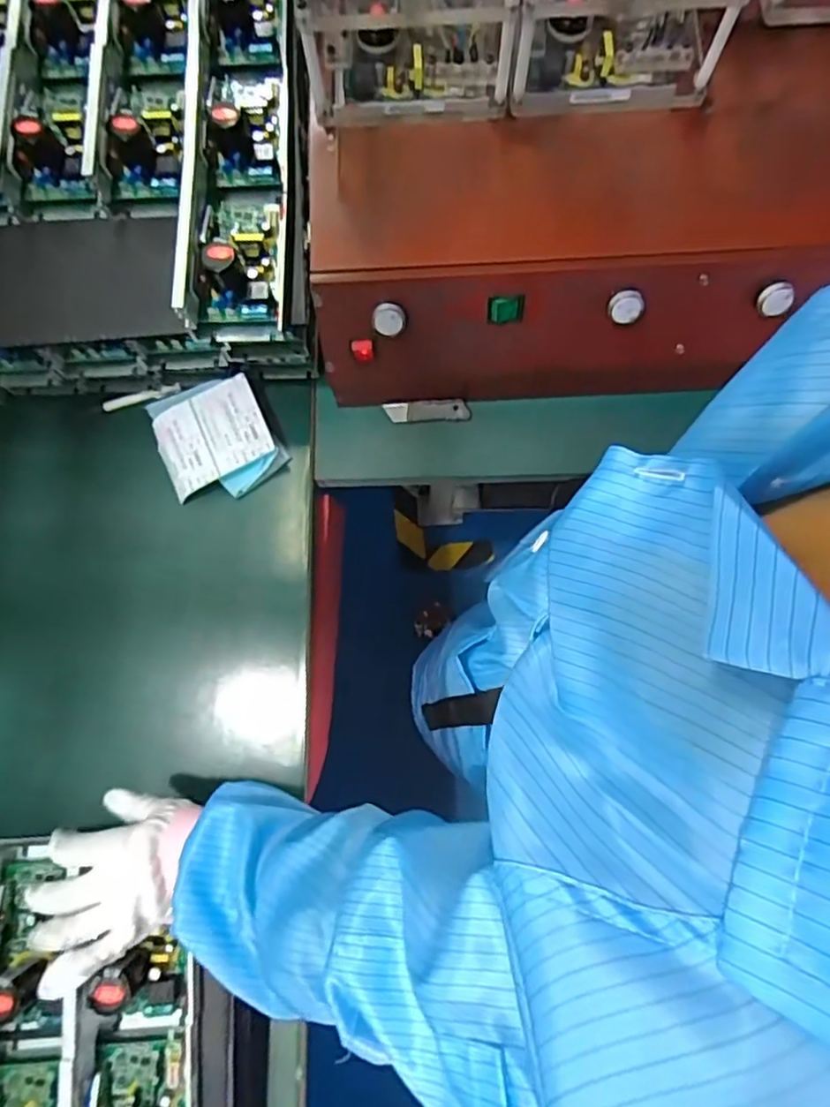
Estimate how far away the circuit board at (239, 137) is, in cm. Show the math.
Edges: (243, 74), (243, 186)
Physical size ~ 9.8 cm
Size in pixels = 186 - 74 = 112 px
Focal length ~ 630 px
Distance = focal length * physical size / size in pixels = 630 * 9.8 / 112 = 55.1 cm
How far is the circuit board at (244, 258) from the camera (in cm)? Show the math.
Edges: (242, 194), (236, 322)
Physical size ~ 10.3 cm
Size in pixels = sqrt((242 - 236)**2 + (322 - 194)**2) = 128 px
Distance = focal length * physical size / size in pixels = 630 * 10.3 / 128 = 50.7 cm
